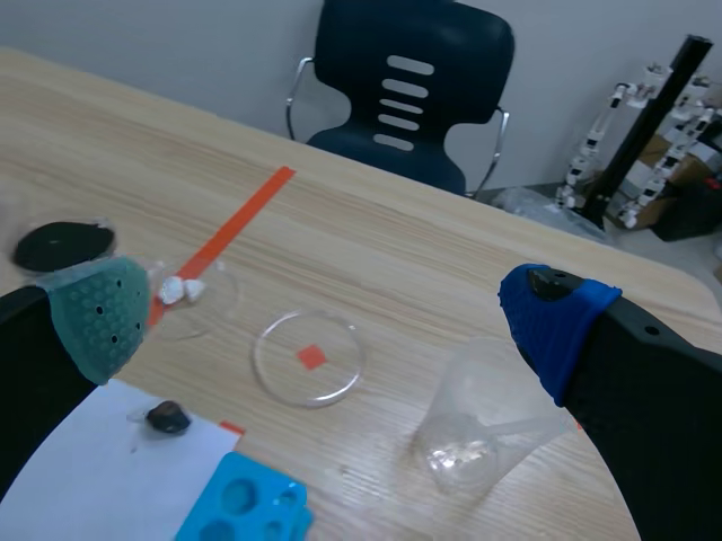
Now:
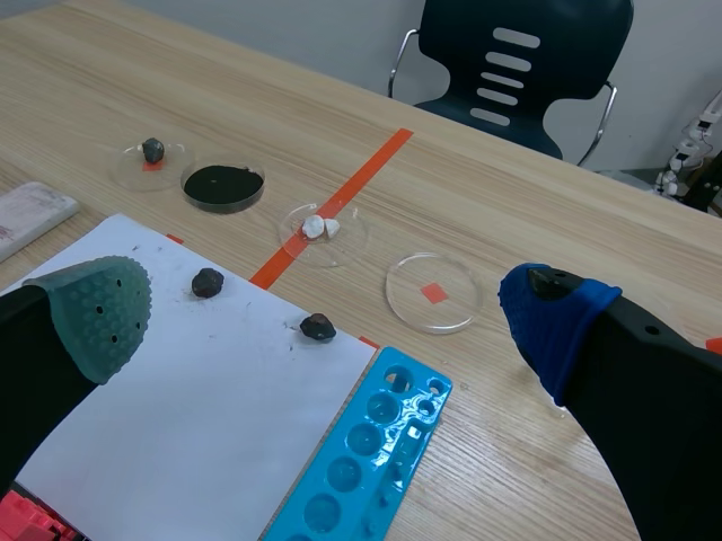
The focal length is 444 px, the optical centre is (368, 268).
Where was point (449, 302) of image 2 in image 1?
[328, 366]
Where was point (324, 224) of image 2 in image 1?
[184, 287]
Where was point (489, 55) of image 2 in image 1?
[385, 82]
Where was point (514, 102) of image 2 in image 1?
[416, 127]
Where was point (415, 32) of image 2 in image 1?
[310, 60]
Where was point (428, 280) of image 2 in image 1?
[305, 342]
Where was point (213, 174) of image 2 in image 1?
[54, 233]
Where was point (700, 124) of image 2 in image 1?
[588, 142]
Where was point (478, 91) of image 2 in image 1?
[380, 117]
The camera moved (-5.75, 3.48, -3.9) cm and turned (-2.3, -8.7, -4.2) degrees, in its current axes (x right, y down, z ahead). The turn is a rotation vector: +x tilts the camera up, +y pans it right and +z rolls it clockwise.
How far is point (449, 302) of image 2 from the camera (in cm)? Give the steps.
Match in image 1: (328, 366)
Lens distortion: small
With the camera's turn undone = (328, 366) rotated by (2.3, 8.7, 4.2) degrees = (389, 346)
Shift in x = 389 − 449 = -60 px
Pixels from centre = 389 − 368 = 21 px
Depth = (focal length × move right − pixels from centre × move ahead) / shift = (444 × (-5.75) − 21 × (-3.9)) / (-60) = (-2553 − (-81.9)) / (-60) = -2471.1 / (-60) = 41.2 cm
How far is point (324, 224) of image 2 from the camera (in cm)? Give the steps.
Match in image 1: (184, 287)
Lens distortion: small
With the camera's turn undone = (184, 287) rotated by (2.3, 8.7, 4.2) degrees = (259, 258)
Shift in x = 259 − 324 = -65 px
Pixels from centre = 259 − 368 = -109 px
Depth = (focal length × move right − pixels from centre × move ahead) / shift = (444 × (-5.75) − (-109) × (-3.9)) / (-65) = (-2553 − 425.1) / (-65) = -2978.1 / (-65) = 45.8 cm
